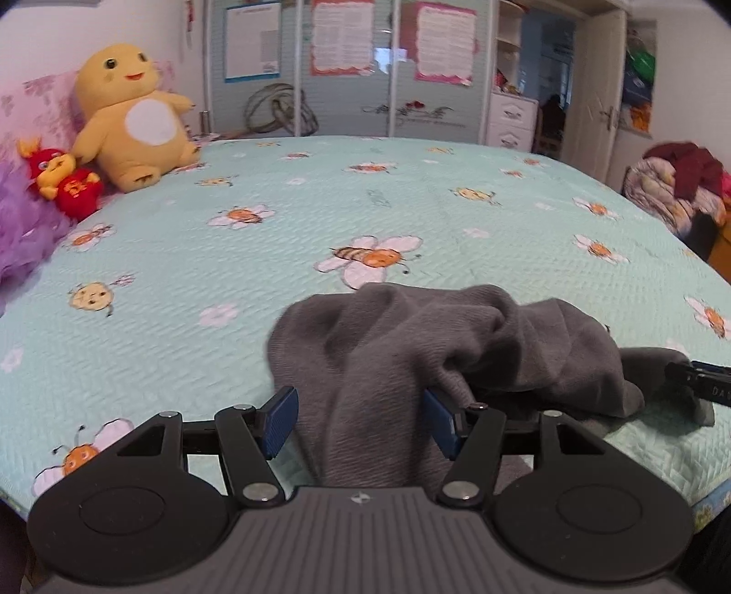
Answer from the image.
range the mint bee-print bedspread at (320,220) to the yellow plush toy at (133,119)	821 millimeters
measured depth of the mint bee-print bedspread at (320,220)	622 millimeters
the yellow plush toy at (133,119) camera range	794 millimeters
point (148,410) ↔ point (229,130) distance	2404 millimeters
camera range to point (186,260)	498 millimeters
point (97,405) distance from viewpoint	264 millimeters
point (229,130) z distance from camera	2086 millimeters
